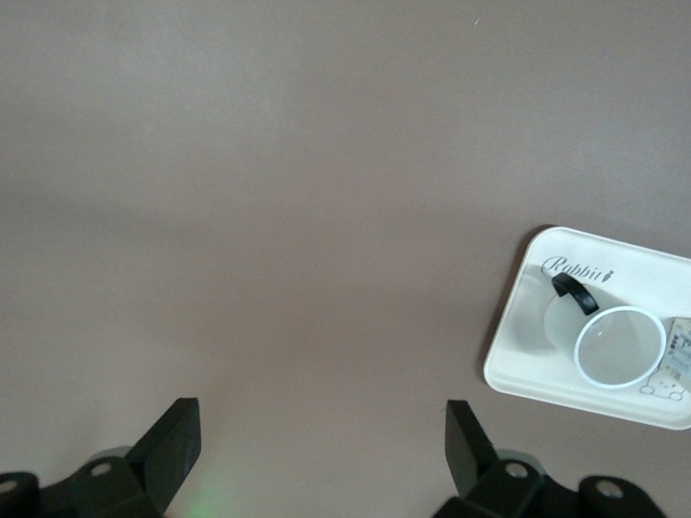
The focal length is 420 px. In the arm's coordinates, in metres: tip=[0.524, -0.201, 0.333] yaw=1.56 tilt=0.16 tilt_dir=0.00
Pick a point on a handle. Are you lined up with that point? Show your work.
Handle: at (565, 285)
Where the gripper would land: (338, 246)
Error right in the picture ≈ 0.243 m
Error up in the picture ≈ -0.036 m
Picture right, in the arm's axes = (cos(yaw), sin(yaw)) = (cos(1.56), sin(1.56)) = (0.011, 1.000)
Picture up, in the arm's axes = (-sin(yaw), cos(yaw)) = (-1.000, 0.011)
Move = error right * picture right + error up * picture up = 0.243 * (0.011, 1.000) + (-0.036) * (-1.000, 0.011) = (0.039, 0.243) m
Goal = tip + move = (0.524, -0.201) + (0.039, 0.243) = (0.563, 0.042) m
Length of the move = sqrt(0.039^2 + 0.243^2) = 0.246 m
Lined up (within 0.02 m)? 0.246 >= 0.02, so no
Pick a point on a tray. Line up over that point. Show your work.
Tray: at (524, 366)
Where the gripper would land: (338, 246)
Error right in the picture ≈ 0.233 m
Error up in the picture ≈ -0.162 m
Picture right, in the arm's axes = (cos(yaw), sin(yaw)) = (cos(1.56), sin(1.56)) = (0.011, 1.000)
Picture up, in the arm's axes = (-sin(yaw), cos(yaw)) = (-1.000, 0.011)
Move = error right * picture right + error up * picture up = 0.233 * (0.011, 1.000) + (-0.162) * (-1.000, 0.011) = (0.165, 0.231) m
Goal = tip + move = (0.524, -0.201) + (0.165, 0.231) = (0.689, 0.030) m
Length of the move = sqrt(0.165^2 + 0.231^2) = 0.284 m
Lined up already (within 0.02 m)? 0.284 >= 0.02, so no
